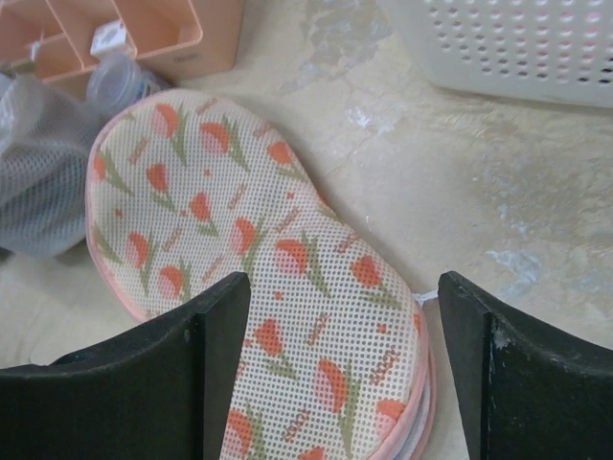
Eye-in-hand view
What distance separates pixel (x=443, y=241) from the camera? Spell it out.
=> Two hundred sixty-one millimetres
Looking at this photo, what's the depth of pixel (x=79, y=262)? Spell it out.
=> Four hundred forty-four millimetres
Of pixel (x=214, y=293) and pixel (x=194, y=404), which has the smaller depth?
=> Pixel (x=194, y=404)
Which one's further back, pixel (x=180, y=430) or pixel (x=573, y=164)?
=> Pixel (x=573, y=164)
